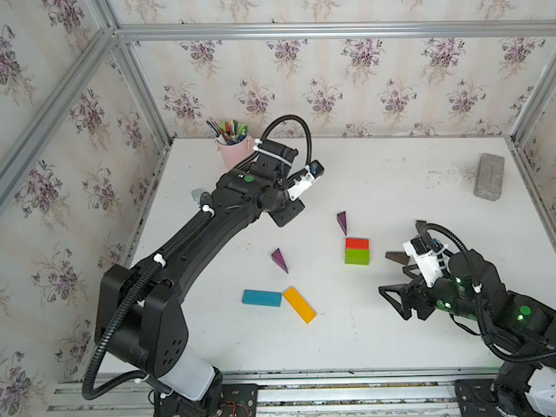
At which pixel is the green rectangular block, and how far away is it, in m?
(352, 256), 0.939 m
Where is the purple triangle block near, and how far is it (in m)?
(277, 256), 0.931 m
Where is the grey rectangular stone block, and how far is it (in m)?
(488, 179), 1.085 m
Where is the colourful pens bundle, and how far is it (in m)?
(233, 132), 1.091 m
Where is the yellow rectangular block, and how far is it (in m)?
(300, 305), 0.880 m
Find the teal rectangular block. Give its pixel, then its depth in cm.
(273, 299), 88.5 cm
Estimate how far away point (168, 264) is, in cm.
45.9
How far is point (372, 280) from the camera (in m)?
0.93
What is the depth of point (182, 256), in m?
0.47
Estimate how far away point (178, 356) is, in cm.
48.2
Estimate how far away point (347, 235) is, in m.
0.99
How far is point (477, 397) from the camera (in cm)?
74.6
